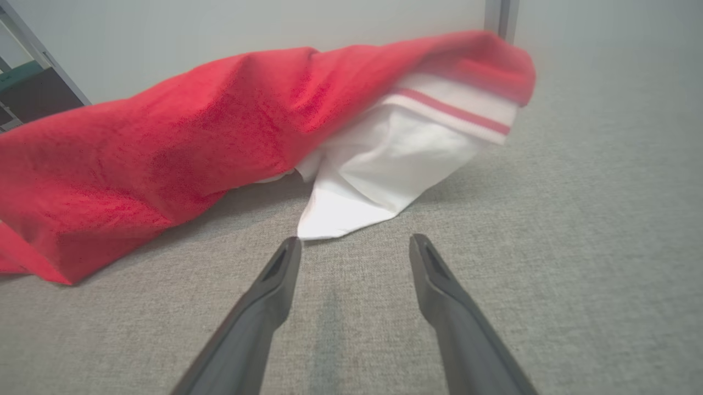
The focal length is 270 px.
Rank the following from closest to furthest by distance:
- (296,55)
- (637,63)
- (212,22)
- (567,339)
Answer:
(567,339) → (296,55) → (637,63) → (212,22)

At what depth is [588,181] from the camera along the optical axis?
0.143 meters

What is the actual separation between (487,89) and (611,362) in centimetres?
11.0

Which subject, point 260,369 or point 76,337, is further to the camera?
point 76,337

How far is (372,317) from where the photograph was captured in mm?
116

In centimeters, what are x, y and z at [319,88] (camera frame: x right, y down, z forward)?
(-1.4, -4.9, 12.3)

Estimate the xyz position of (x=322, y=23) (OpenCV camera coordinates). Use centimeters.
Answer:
(-5.5, -34.7, 53.6)

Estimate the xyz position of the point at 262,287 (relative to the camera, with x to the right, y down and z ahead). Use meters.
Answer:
(-0.026, 0.027, 0.079)

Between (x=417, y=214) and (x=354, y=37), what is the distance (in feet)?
1.739

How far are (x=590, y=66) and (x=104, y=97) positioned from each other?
887mm

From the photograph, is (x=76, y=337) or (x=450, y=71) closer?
(x=450, y=71)

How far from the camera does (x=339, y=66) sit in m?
0.121

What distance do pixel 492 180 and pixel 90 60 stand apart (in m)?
0.813

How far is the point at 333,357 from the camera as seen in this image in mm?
109

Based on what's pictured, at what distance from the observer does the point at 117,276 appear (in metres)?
0.164

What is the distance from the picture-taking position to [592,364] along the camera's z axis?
0.297 feet

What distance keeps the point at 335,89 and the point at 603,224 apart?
0.463 feet

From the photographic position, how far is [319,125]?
12.8 centimetres

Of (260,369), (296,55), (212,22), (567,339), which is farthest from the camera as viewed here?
(212,22)

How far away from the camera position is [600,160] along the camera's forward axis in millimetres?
152

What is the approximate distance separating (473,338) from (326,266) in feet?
0.277

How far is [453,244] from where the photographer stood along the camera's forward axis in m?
0.132

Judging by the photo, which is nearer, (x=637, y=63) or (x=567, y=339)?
(x=567, y=339)
